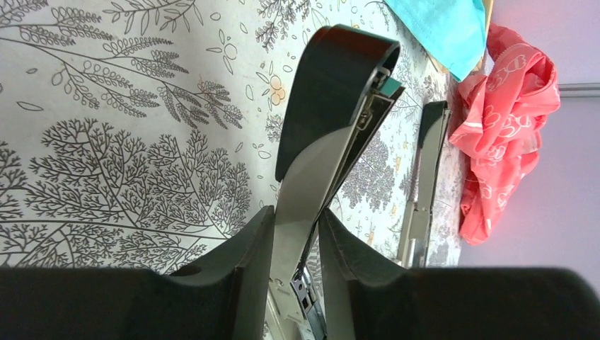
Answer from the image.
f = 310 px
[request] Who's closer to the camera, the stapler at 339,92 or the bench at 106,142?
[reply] stapler
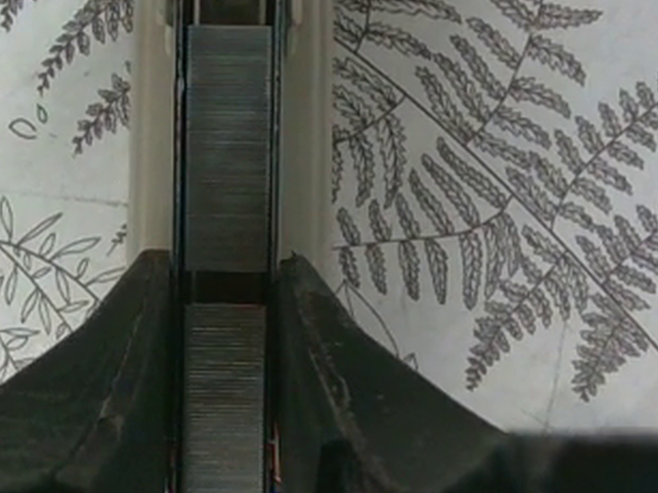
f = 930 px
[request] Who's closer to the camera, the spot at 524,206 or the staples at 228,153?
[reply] staples at 228,153
